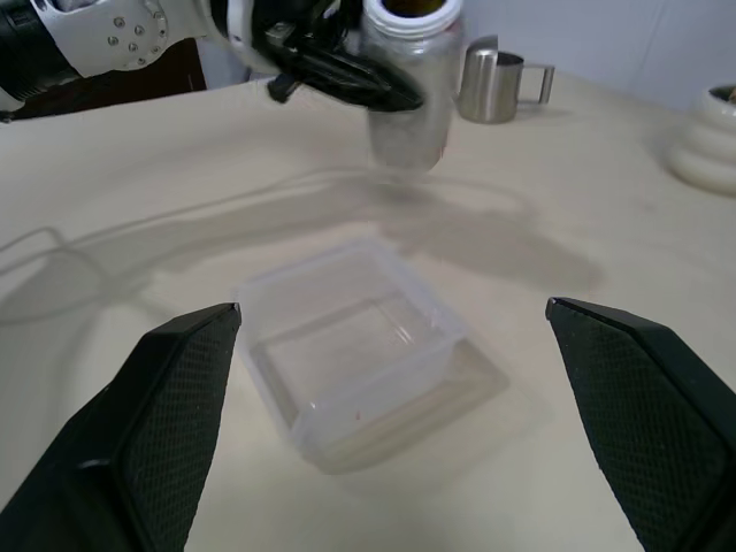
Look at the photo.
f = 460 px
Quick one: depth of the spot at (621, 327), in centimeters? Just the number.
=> 7.7
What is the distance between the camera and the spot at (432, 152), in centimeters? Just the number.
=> 32.0
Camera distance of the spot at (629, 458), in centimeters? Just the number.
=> 7.3
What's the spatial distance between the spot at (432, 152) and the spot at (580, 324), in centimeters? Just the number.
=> 24.9
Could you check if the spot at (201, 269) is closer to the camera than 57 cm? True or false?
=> true
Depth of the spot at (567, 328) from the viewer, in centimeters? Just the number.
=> 9.6
